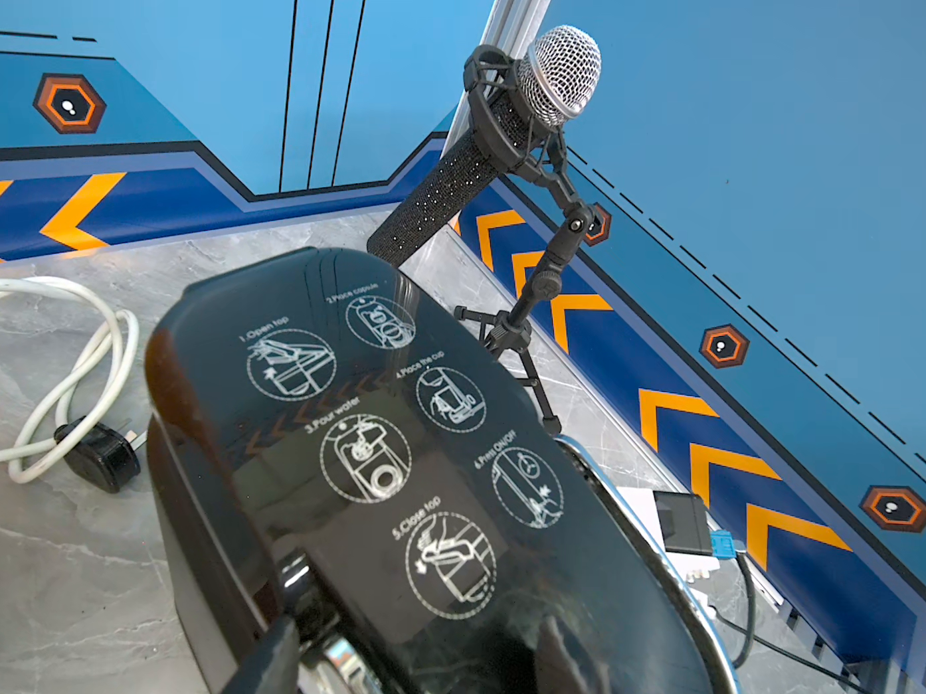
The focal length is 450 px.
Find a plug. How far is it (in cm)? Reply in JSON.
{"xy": [103, 462], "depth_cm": 28.0}
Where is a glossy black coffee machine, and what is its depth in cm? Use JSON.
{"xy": [390, 531], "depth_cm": 10.0}
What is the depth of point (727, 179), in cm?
44.1
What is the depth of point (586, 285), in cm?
58.5
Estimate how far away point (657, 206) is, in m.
0.495
